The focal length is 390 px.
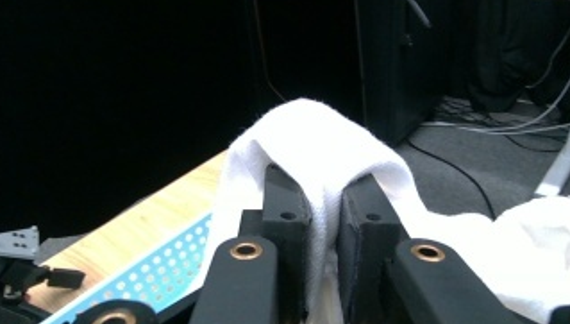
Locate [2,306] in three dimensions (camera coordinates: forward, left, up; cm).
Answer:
(36.9, 27.3, -14.0)

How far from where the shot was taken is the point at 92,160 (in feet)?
4.150

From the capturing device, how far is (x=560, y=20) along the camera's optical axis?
1.603m

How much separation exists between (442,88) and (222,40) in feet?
3.814

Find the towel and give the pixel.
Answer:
(313, 140)

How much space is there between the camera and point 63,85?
3.730 feet

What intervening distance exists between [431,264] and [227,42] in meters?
1.576

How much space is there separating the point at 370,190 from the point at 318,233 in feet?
0.051

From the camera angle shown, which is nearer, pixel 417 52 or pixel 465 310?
pixel 465 310

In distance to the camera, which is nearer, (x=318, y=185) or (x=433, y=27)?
(x=318, y=185)

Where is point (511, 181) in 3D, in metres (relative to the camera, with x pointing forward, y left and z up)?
(1.542, -0.899, -0.078)

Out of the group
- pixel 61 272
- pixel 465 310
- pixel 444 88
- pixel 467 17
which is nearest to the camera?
pixel 465 310

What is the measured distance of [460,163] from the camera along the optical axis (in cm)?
169.0

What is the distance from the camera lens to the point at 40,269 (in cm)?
44.7

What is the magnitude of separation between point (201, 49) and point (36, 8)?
558 mm

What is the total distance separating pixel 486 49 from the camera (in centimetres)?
181.1

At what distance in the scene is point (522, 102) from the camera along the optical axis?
1899 millimetres

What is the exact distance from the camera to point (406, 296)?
6.6 cm
